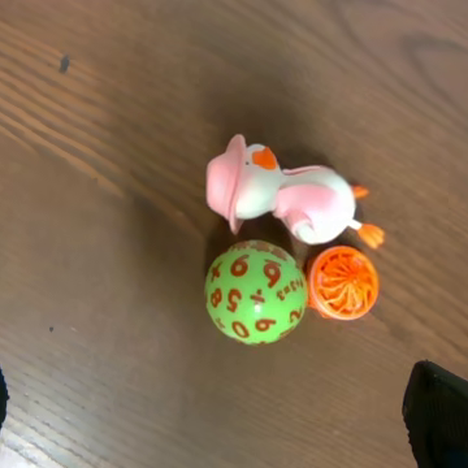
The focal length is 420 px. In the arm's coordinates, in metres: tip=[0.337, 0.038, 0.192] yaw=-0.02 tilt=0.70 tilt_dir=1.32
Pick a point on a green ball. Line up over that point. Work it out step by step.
Green ball: at (256, 291)
Where the gripper would land: (138, 346)
Gap right in the image ~ 0.062 m
Gap up in the image ~ 0.034 m
Image right, in the arm's axes = (cos(yaw), sin(yaw)) = (cos(-0.02), sin(-0.02)) = (1.000, -0.020)
Image up, in the arm's axes = (-sin(yaw), cos(yaw)) = (0.020, 1.000)
Move = gap right * image right + gap up * image up = 0.062 * (1.000, -0.020) + 0.034 * (0.020, 1.000) = (0.063, 0.033) m
Goal = tip + move = (0.337, 0.038) + (0.063, 0.033) = (0.400, 0.071) m
Length of the move = sqrt(0.063**2 + 0.033**2) = 0.071 m
Lined up already (within 0.02 m)? 0.071 >= 0.02, so no
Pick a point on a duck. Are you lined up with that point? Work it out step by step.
Duck: at (306, 194)
Where the gripper would land: (138, 346)
Gap right in the image ~ 0.103 m
Gap up in the image ~ 0.101 m
Image right, in the arm's axes = (cos(yaw), sin(yaw)) = (cos(-0.02), sin(-0.02)) = (1.000, -0.020)
Image up, in the arm's axes = (-sin(yaw), cos(yaw)) = (0.020, 1.000)
Move = gap right * image right + gap up * image up = 0.103 * (1.000, -0.020) + 0.101 * (0.020, 1.000) = (0.105, 0.099) m
Goal = tip + move = (0.337, 0.038) + (0.105, 0.099) = (0.442, 0.137) m
Length of the move = sqrt(0.105**2 + 0.099**2) = 0.144 m
Lined up (within 0.02 m)? 0.144 >= 0.02, so no
